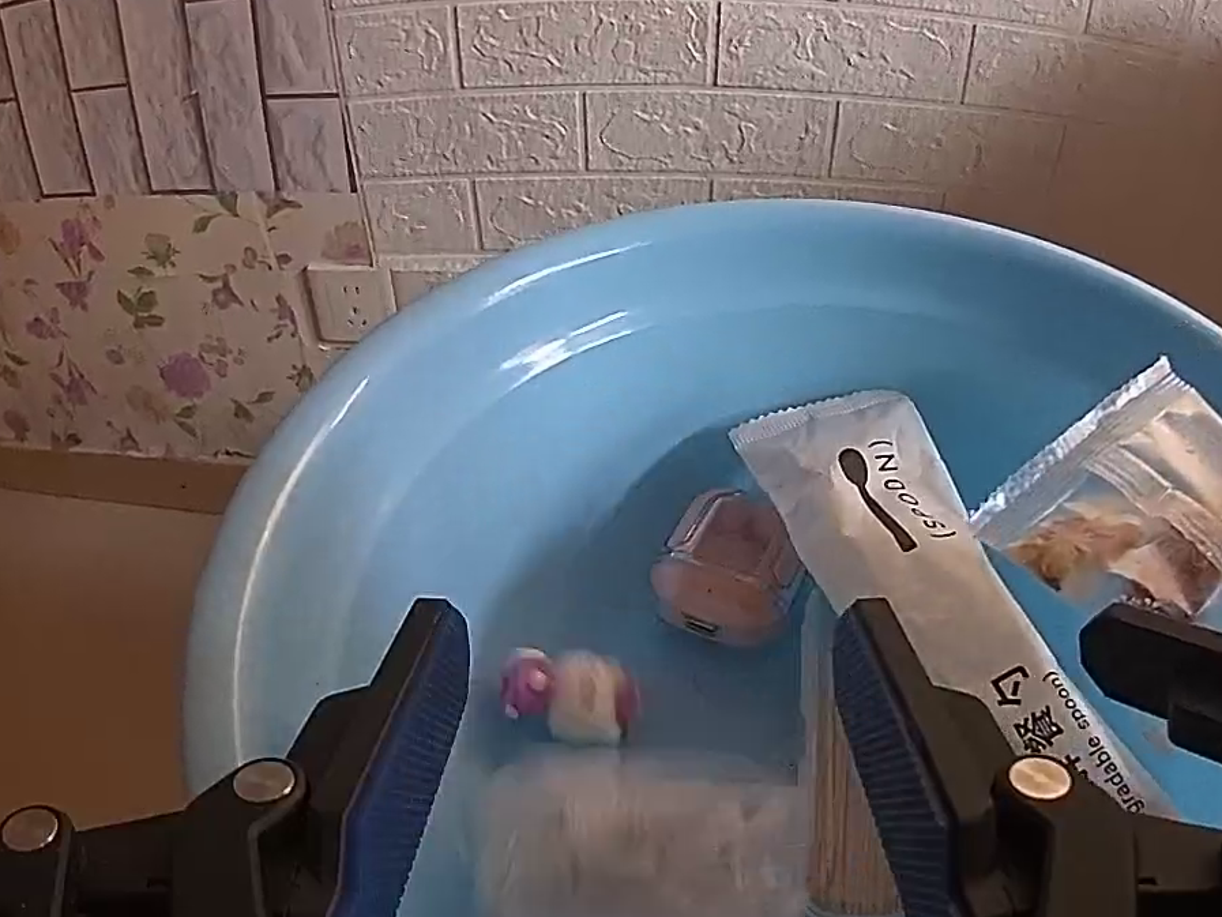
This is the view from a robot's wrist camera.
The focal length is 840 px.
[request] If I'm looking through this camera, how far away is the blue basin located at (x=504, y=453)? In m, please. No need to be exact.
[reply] 0.21 metres
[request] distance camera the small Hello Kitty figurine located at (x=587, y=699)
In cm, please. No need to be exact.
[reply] 20 centimetres
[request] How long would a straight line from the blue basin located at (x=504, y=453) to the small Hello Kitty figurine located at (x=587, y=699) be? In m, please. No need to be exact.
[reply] 0.06 metres
